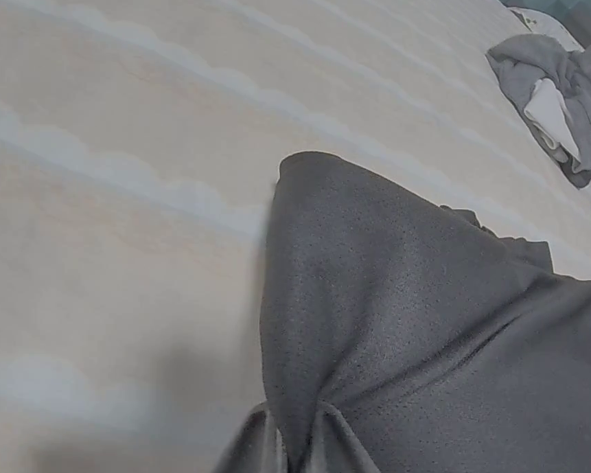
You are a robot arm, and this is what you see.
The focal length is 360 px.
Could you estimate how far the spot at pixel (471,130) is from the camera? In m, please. Approximately 0.291 meters.
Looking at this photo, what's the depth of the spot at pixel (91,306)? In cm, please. 10.0 centimeters or so.
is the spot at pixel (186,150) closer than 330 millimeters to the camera yes
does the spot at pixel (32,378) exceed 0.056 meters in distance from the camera yes
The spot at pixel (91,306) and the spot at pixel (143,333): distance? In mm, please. I get 18 millimeters.
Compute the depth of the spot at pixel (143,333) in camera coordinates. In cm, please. Around 10.4 centimeters.
